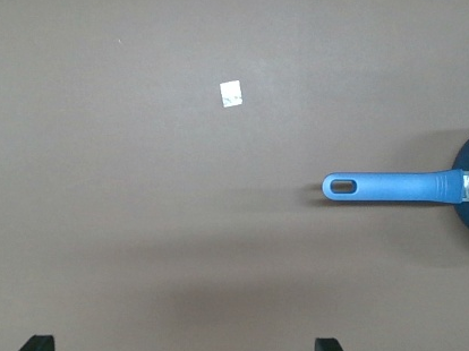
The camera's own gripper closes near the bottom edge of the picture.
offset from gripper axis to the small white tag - 1.3 inches right, then 5.2 inches up.
